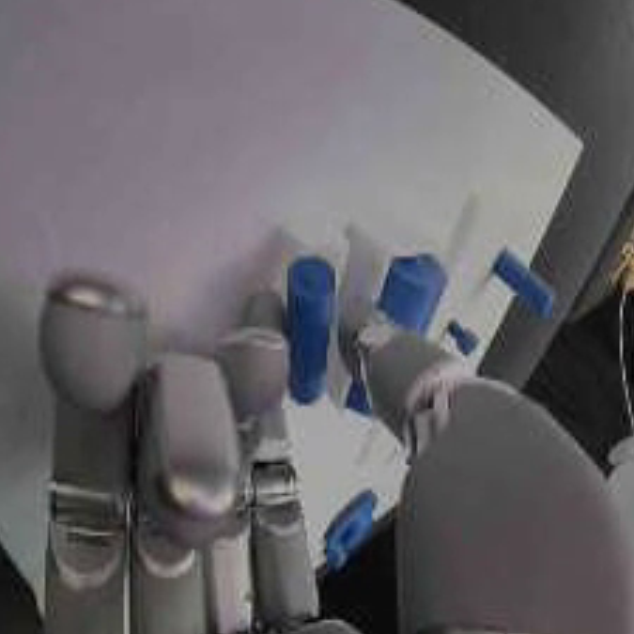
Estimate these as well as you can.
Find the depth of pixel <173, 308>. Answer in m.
0.112 m
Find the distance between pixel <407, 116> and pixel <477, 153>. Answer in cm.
5.9 cm
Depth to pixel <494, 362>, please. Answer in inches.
16.2 in
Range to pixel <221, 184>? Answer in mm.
104 mm
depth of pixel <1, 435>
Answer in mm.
86 mm
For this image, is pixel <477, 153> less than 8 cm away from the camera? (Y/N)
N
